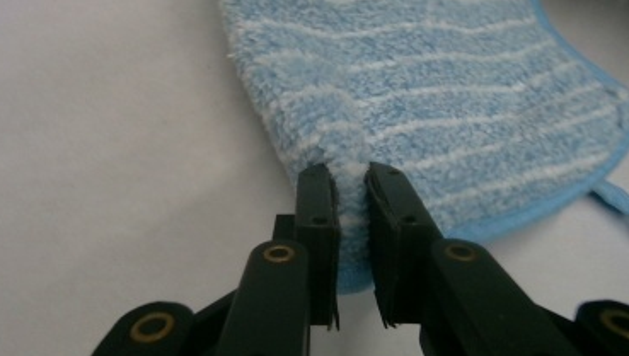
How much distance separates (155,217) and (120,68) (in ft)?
0.186

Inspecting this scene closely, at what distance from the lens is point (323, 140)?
4.23 inches

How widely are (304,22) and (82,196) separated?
10.1 centimetres

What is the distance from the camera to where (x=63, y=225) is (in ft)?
0.346

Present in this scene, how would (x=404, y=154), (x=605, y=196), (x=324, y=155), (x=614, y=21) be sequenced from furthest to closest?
1. (x=614, y=21)
2. (x=605, y=196)
3. (x=404, y=154)
4. (x=324, y=155)

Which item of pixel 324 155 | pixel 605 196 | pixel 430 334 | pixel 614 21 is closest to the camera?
pixel 430 334

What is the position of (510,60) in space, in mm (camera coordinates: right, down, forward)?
(93, -56, 174)

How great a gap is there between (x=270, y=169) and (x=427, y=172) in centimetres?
5.2

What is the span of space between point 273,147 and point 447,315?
0.078 m

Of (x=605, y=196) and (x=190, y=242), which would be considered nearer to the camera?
(x=190, y=242)

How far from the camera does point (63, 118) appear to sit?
4.62 inches

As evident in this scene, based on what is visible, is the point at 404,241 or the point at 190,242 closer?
the point at 404,241

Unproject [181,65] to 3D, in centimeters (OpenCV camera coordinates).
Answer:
(-4.9, -4.1, 13.5)

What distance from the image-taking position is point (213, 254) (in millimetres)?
112

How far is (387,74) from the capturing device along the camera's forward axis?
0.487 ft

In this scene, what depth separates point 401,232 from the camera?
0.239 feet

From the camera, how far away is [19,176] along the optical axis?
0.108 metres

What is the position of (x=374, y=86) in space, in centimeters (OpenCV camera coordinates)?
(2.3, -3.5, 14.2)

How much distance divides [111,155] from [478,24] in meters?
0.171

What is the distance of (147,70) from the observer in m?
0.131

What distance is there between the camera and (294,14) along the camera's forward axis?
14.7cm

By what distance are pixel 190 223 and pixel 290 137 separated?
41mm

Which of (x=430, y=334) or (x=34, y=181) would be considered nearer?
(x=430, y=334)
